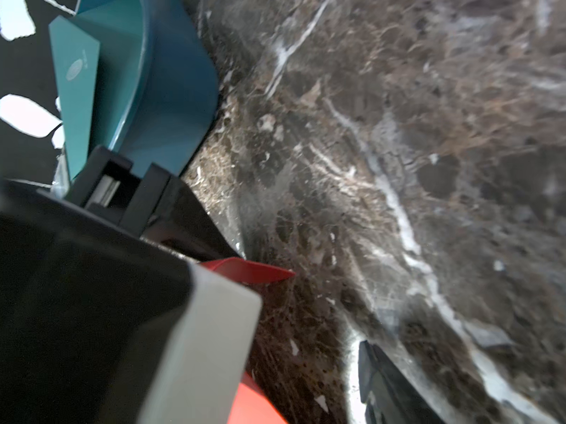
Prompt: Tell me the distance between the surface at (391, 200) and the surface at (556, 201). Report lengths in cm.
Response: The vector from the surface at (391, 200) to the surface at (556, 201) has a length of 5.3 cm.

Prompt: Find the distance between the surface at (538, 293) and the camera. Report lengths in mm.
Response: Seen from the camera, the surface at (538, 293) lies at a depth of 82 mm.

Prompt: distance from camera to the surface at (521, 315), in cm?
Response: The distance between the lens and the surface at (521, 315) is 8.4 cm.

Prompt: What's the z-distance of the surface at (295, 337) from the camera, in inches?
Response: Along the camera's viewing axis, the surface at (295, 337) is 5.4 in out.

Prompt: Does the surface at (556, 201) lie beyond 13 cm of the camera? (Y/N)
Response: N

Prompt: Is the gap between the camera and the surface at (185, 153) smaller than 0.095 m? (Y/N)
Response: N

